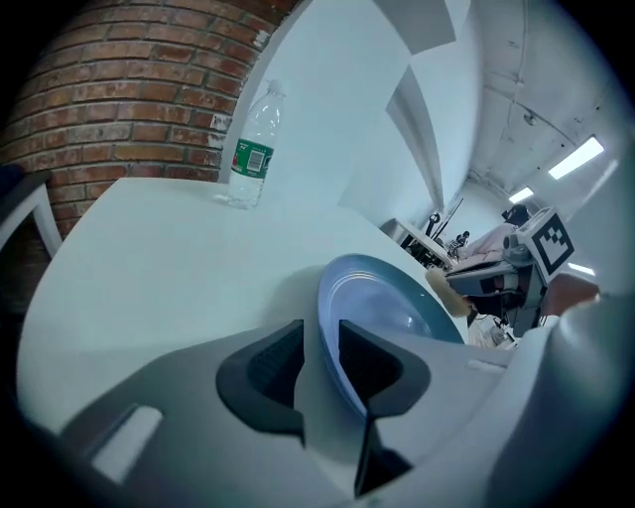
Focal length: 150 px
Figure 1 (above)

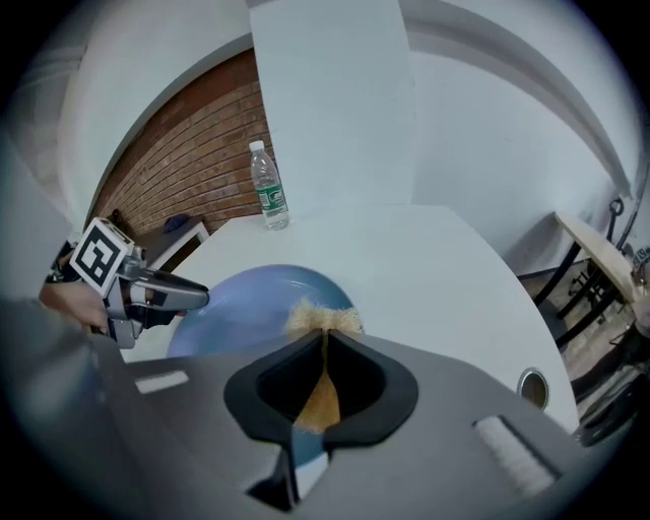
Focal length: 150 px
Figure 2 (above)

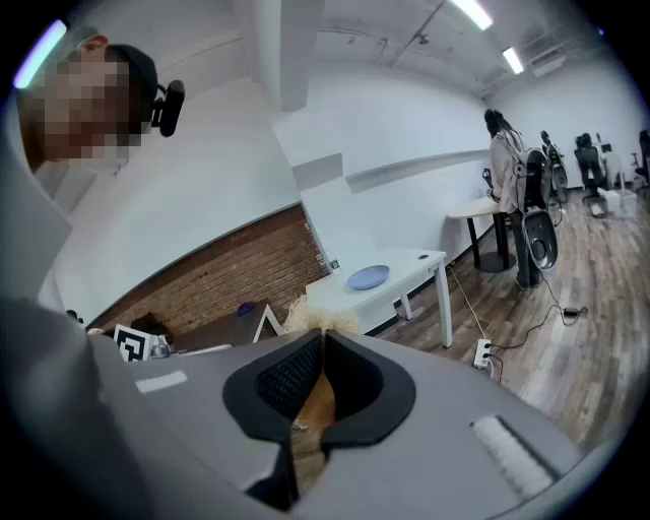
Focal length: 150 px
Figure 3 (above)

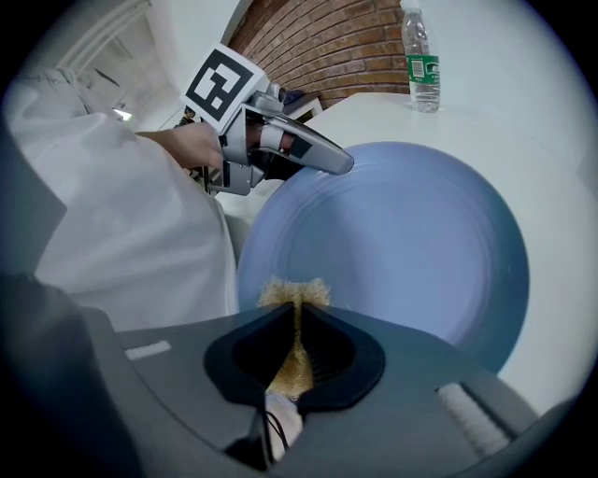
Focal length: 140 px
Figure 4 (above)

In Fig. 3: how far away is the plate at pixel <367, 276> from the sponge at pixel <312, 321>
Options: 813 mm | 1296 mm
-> 813 mm
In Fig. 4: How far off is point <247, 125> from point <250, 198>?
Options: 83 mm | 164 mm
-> 164 mm
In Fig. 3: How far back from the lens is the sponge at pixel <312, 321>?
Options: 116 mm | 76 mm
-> 116 mm
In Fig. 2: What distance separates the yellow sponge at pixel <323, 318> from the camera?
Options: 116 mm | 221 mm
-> 116 mm
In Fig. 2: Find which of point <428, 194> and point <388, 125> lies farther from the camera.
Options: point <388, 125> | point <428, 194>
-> point <428, 194>
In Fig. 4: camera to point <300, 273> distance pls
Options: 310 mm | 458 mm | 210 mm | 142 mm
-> 142 mm
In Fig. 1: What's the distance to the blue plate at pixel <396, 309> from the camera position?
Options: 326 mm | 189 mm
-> 189 mm
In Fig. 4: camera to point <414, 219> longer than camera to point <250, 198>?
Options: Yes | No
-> No
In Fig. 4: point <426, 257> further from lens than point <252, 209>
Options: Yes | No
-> No
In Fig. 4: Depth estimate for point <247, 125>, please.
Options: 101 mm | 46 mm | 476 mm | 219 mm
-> 101 mm
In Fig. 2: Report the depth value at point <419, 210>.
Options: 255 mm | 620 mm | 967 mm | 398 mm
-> 398 mm
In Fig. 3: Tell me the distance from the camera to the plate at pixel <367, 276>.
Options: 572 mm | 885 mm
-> 885 mm
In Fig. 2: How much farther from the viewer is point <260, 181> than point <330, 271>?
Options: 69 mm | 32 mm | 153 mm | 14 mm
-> 69 mm
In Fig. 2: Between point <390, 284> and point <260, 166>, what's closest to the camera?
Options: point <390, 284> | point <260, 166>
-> point <390, 284>
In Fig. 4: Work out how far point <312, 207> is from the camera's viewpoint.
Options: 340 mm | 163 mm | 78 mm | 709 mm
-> 163 mm
